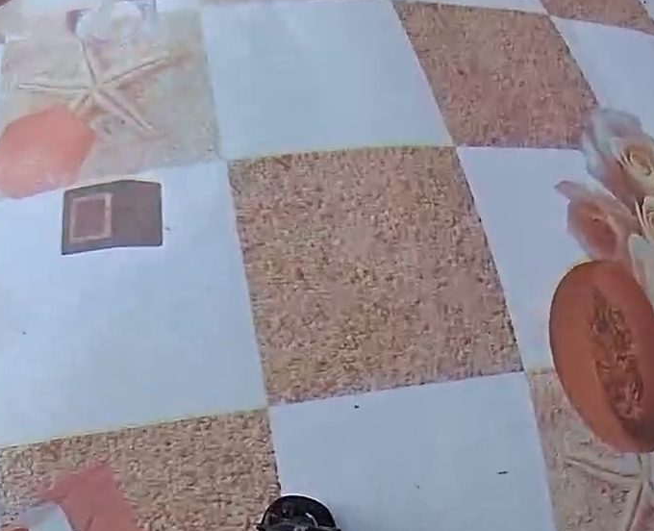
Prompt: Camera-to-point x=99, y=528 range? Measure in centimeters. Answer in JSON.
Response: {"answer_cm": 11.0}

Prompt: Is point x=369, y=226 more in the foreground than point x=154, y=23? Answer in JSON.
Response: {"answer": true}

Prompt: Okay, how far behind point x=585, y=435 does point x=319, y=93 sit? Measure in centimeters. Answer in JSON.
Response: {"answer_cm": 3.3}

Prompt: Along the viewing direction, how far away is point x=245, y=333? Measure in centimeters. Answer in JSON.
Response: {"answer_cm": 13.3}

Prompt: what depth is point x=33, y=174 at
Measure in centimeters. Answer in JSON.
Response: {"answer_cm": 14.5}

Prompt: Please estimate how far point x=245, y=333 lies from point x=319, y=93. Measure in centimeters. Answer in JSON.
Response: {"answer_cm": 7.6}

